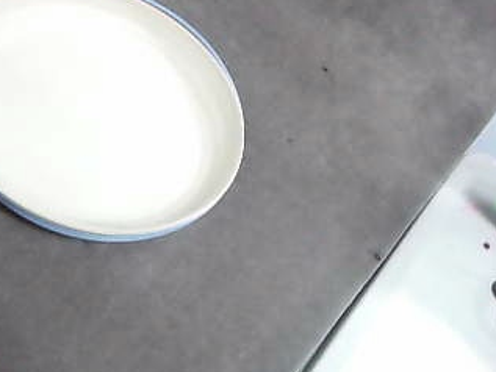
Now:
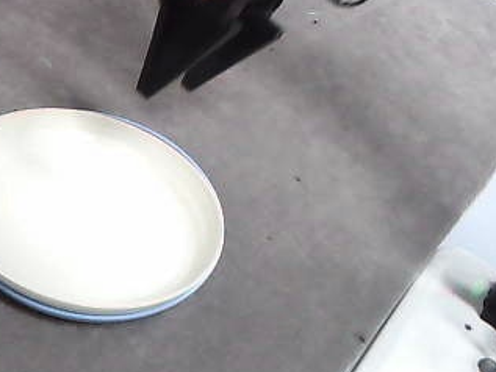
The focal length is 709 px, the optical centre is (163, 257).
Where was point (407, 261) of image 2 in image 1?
[432, 169]
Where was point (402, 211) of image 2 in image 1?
[433, 110]
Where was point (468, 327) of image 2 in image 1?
[486, 245]
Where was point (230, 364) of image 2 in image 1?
[241, 284]
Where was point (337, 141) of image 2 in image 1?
[370, 22]
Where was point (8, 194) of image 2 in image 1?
[8, 84]
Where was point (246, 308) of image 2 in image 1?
[260, 221]
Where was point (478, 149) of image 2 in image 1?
out of view
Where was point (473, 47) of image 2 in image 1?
out of view
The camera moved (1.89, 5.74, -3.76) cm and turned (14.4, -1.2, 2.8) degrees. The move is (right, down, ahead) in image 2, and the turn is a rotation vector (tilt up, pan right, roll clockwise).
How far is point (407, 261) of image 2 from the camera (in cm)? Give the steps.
In image 1: (432, 169)
Lens distortion: small
Corrected for the turn = (432, 169) rotated by (-14.4, 1.2, -2.8) degrees = (448, 335)
Shift in y = 335 - 261 = 74 px
Pixels from centre = 335 - 257 = 78 px
Depth = (focal length · move down - pixels from centre · move ahead) / shift = (709 · 5.74 - 78 · (-3.76)) / 74 = (4069.66 - (-293.28)) / 74 = 4362.94 / 74 = 59.0 cm
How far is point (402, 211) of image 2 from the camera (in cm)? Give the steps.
In image 1: (433, 110)
Lens distortion: small
Corrected for the turn = (433, 110) rotated by (-14.4, 1.2, -2.8) degrees = (441, 277)
Shift in y = 277 - 211 = 66 px
Pixels from centre = 277 - 257 = 20 px
Depth = (focal length · move down - pixels from centre · move ahead) / shift = (709 · 5.74 - 20 · (-3.76)) / 66 = (4069.66 - (-75.2)) / 66 = 4144.86 / 66 = 62.8 cm
